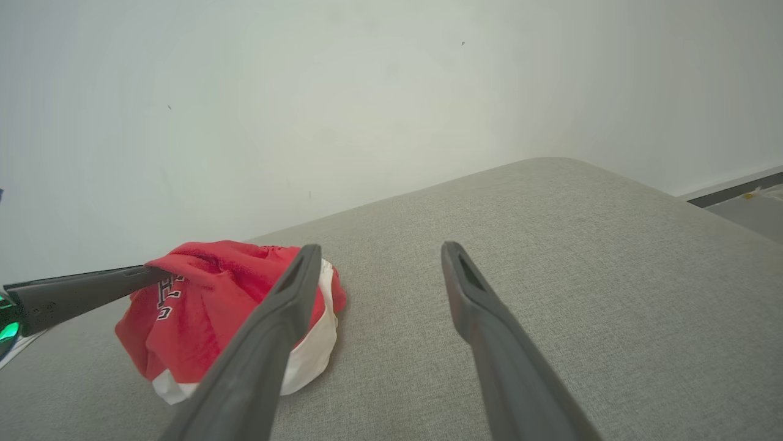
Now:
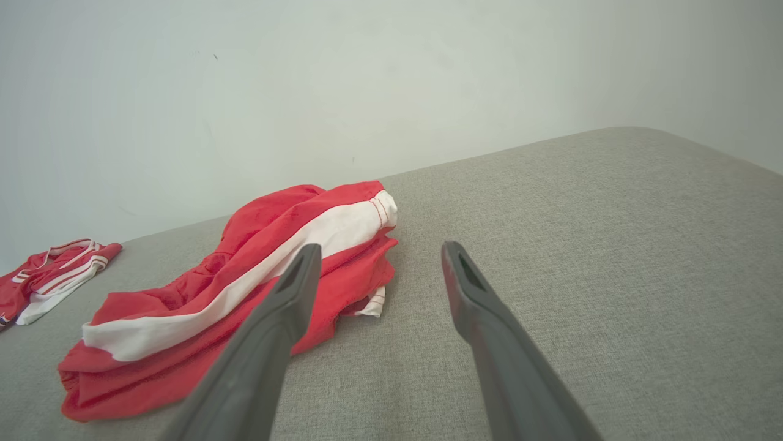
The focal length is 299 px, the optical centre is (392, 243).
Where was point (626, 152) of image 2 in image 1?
[539, 181]
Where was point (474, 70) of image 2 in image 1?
[413, 112]
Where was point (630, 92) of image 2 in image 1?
[550, 125]
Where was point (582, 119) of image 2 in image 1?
[512, 150]
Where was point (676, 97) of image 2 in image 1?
[589, 127]
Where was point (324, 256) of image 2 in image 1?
hidden
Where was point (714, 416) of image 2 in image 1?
[589, 402]
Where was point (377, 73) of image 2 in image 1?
[326, 118]
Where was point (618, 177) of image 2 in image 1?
[529, 205]
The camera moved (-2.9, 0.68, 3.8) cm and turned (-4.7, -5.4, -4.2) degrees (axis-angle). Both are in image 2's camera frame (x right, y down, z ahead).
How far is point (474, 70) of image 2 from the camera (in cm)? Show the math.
In image 1: (413, 112)
Lens distortion: small
Without the rotation = (413, 112) rotated by (4.7, 5.4, 4.2) degrees = (454, 83)
Shift in x = 454 - 474 = -20 px
Pixels from centre = 454 - 392 = 62 px
Depth = (focal length * move right - pixels from centre * move ahead) / shift = (299 * (-2.9) - 62 * 3.8) / (-20) = (-867.1 - 235.6) / (-20) = -1102.7 / (-20) = 55.1 cm
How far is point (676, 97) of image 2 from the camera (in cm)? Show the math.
In image 1: (589, 127)
Lens distortion: too large to triangulate
Estimated depth: about 54.6 cm
